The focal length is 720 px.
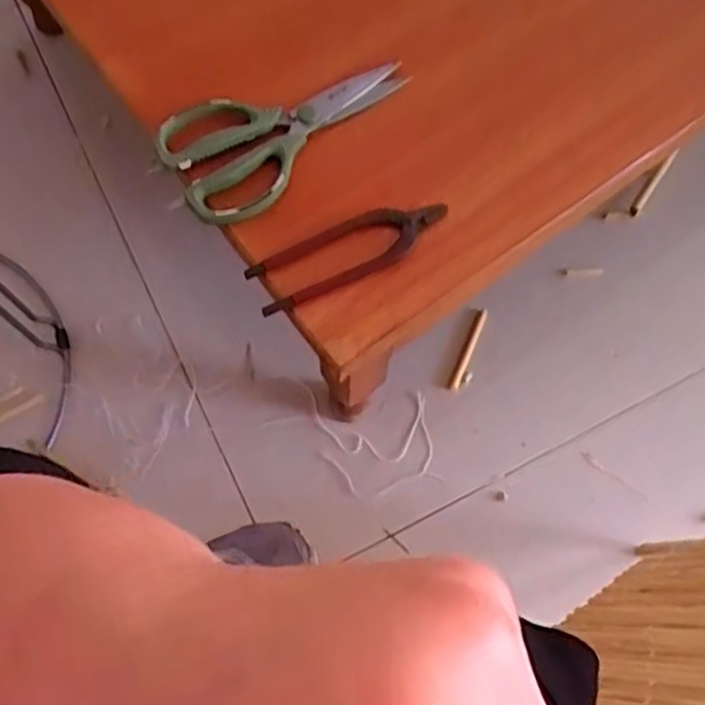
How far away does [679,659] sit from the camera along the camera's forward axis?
17.22 inches

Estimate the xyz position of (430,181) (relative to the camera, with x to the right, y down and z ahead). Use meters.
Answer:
(0.058, -0.127, 0.538)

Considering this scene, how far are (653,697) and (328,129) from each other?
1.433 feet

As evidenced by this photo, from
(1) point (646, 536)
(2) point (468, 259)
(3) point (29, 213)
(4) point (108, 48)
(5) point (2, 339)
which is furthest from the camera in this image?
(3) point (29, 213)

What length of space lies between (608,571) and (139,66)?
0.626 meters

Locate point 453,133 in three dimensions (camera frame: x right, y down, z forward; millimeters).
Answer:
(78, -168, 556)

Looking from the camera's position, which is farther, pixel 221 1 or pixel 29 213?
pixel 29 213

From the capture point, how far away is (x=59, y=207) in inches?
38.23

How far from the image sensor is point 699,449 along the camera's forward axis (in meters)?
0.710

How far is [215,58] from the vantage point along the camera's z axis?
0.706 m

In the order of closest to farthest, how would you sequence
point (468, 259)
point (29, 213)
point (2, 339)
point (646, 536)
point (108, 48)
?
point (468, 259) → point (108, 48) → point (646, 536) → point (2, 339) → point (29, 213)

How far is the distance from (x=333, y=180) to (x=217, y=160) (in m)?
0.087

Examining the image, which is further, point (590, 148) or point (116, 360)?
point (116, 360)

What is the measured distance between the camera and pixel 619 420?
722mm

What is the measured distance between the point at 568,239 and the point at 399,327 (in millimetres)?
362

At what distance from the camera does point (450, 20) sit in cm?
60.6

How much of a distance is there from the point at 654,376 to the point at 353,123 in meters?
0.415

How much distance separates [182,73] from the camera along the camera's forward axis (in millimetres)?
711

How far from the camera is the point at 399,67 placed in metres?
0.576

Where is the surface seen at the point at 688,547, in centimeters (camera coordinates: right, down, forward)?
(27.7, 16.1, 59.5)

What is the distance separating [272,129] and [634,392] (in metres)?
0.448

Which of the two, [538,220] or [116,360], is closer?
[538,220]

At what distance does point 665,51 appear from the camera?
23.26 inches
